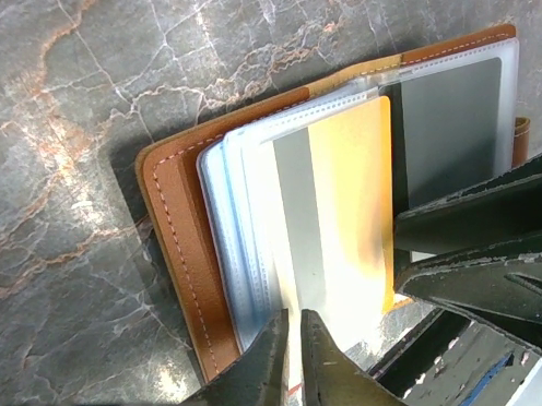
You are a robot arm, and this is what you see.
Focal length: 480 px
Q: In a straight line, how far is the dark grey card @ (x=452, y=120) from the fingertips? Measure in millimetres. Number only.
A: 97
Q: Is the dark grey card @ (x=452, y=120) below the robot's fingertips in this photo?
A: no
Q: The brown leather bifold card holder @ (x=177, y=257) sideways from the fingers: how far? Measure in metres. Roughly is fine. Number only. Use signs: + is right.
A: -0.03
